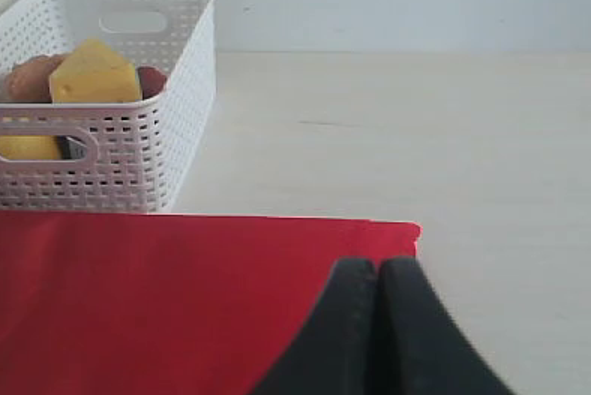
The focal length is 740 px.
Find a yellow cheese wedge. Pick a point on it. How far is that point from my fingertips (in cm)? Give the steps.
Where the fingertips would meet: at (381, 314), depth ≈ 12.0 cm
Yellow cheese wedge: at (93, 74), depth ≈ 46.6 cm
Forward = object depth − fingertip depth = 46.6 − 12.0 = 34.6 cm
Right of the fingertips ≈ -17.6 cm
Down from the fingertips ≈ -5.4 cm
Distance = √(forward² + right² + down²) = √(34.6² + (-17.6)² + (-5.4)²) = 39.2 cm
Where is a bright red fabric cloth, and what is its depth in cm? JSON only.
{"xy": [72, 349], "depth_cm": 36.5}
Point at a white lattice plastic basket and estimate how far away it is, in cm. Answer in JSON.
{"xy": [140, 143], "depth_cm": 43.6}
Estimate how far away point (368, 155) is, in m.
0.542
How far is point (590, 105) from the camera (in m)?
0.610
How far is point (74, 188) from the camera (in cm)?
44.9
